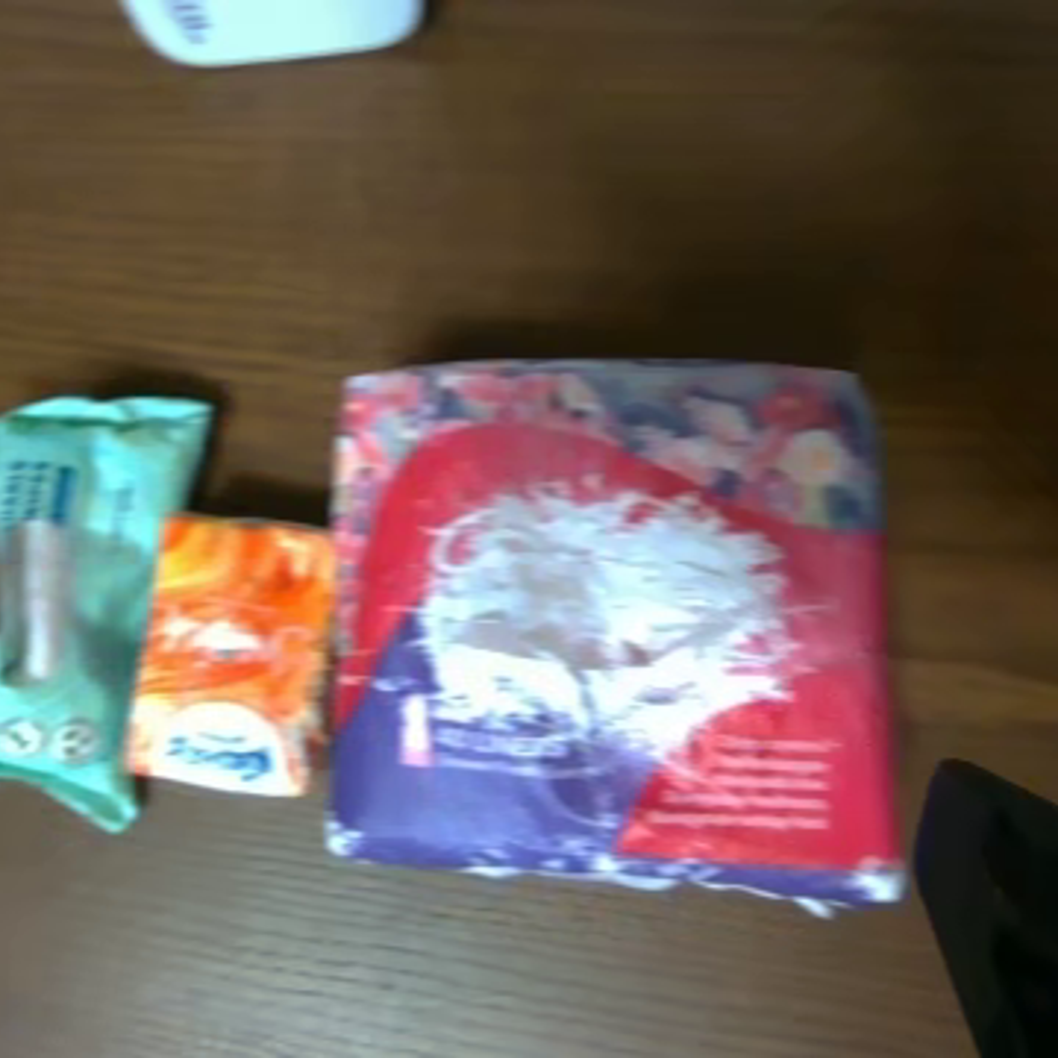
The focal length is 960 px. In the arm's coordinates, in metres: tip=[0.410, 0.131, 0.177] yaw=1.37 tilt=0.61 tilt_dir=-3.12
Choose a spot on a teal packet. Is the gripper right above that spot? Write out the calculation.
Teal packet: at (74, 468)
Where the gripper would land: (492, 767)
Gap right in the picture ≈ -0.117 m
Gap up in the picture ≈ 0.076 m
Picture right, in the arm's axes = (cos(yaw), sin(yaw)) = (cos(1.37), sin(1.37)) = (0.199, 0.980)
Picture up, in the arm's axes = (-sin(yaw), cos(yaw)) = (-0.980, 0.199)
Move = gap right × picture right + gap up × picture up = -0.117 × (0.199, 0.980) + 0.076 × (-0.980, 0.199) = (-0.098, -0.100) m
Goal = tip + move = (0.410, 0.131) + (-0.098, -0.100) = (0.312, 0.031) m
Distance to move = √((-0.098)² + (-0.100)²) = 0.140 m
Lined up (within 0.02 m)? 0.140 ≥ 0.02, so no
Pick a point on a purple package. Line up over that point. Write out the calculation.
Purple package: at (609, 715)
Where the gripper would land: (492, 767)
Gap right in the picture ≈ 0.026 m
Gap up in the picture ≈ 0.011 m
Picture right, in the arm's axes = (cos(yaw), sin(yaw)) = (cos(1.37), sin(1.37)) = (0.199, 0.980)
Picture up, in the arm's axes = (-sin(yaw), cos(yaw)) = (-0.980, 0.199)
Move = gap right × picture right + gap up × picture up = 0.026 × (0.199, 0.980) + 0.011 × (-0.980, 0.199) = (-0.006, 0.028) m
Goal = tip + move = (0.410, 0.131) + (-0.006, 0.028) = (0.404, 0.159) m
Distance to move = √((-0.006)² + 0.028²) = 0.029 m
Lined up before the move (within 0.02 m)? 0.029 ≥ 0.02, so no
